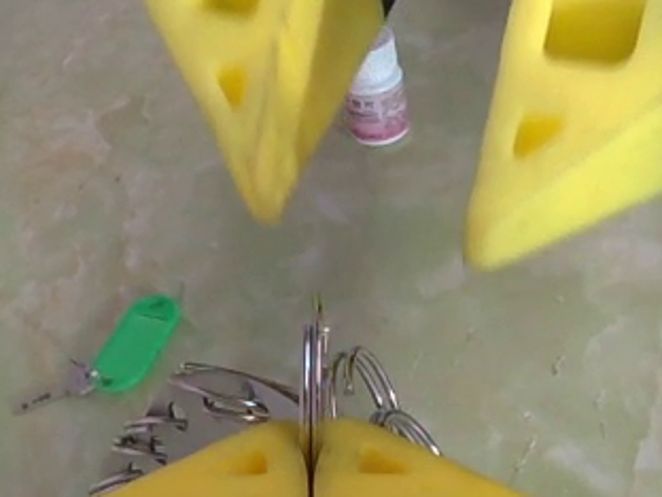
### Given the point at 387,128 and the point at 132,109, return the one farther from the camera.
The point at 132,109 lies farther out.

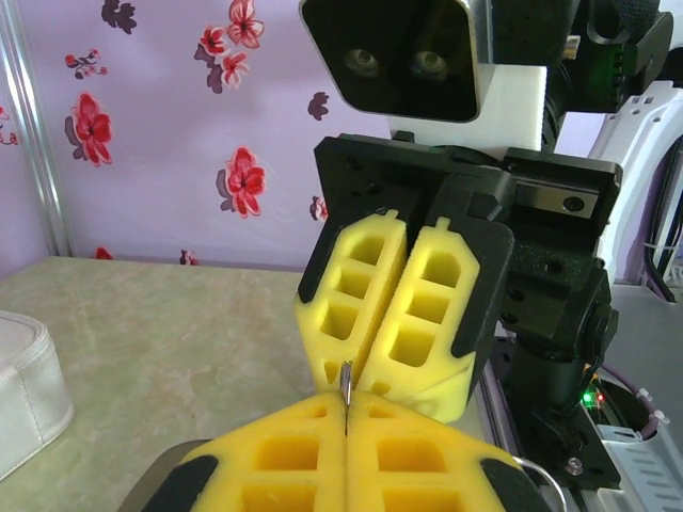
### Given the point at 592,128 and the point at 353,294, return the one farther from the camera.
The point at 592,128 lies farther out.

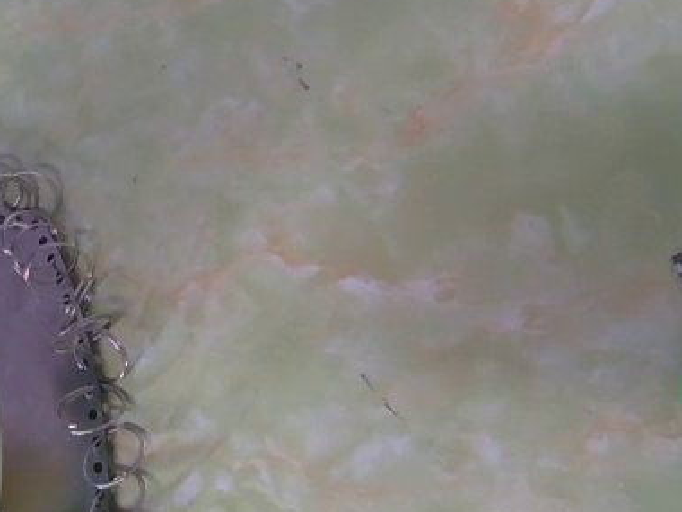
### Given the point at 560,482 and the point at 81,489, return the one farther from the camera.
The point at 81,489 lies farther out.

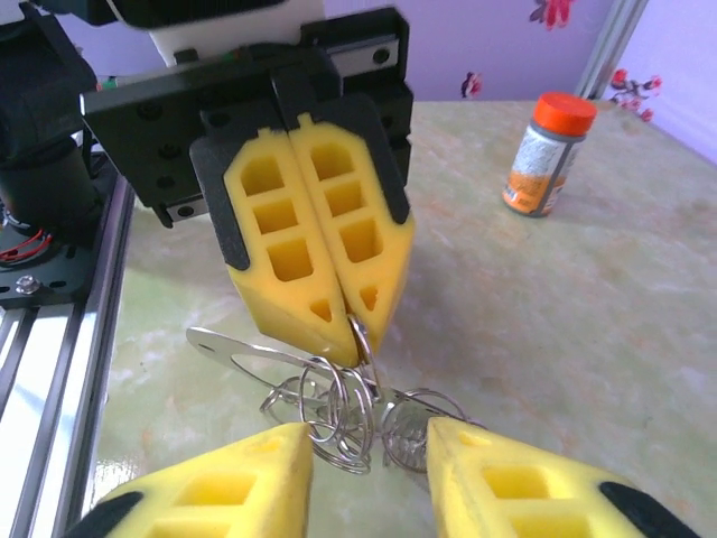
### Given the point at 231,305 and the point at 373,201, return the one farther from the camera.
The point at 231,305 lies farther out.

